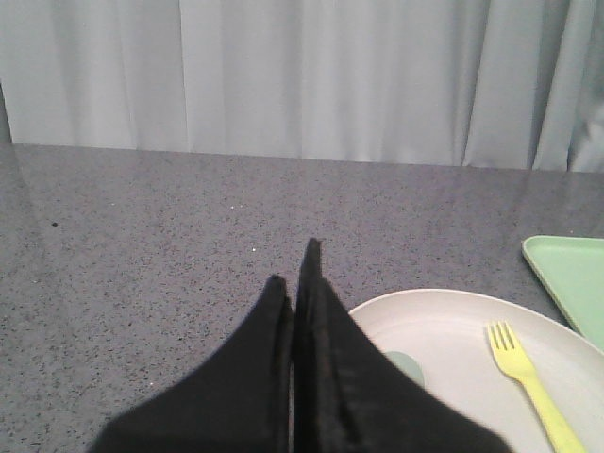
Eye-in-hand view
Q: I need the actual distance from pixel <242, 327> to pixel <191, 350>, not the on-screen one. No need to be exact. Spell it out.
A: Thirty-one centimetres.
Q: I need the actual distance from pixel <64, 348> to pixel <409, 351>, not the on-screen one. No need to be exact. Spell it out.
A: Twenty-eight centimetres.
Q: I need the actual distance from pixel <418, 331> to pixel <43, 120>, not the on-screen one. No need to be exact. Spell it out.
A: Sixty-eight centimetres.
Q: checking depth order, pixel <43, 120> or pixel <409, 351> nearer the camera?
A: Pixel <409, 351>.
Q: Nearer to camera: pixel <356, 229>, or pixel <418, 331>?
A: Pixel <418, 331>.
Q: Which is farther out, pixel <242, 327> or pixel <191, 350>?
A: Pixel <191, 350>.
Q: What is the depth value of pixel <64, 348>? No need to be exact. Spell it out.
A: Thirty-seven centimetres.
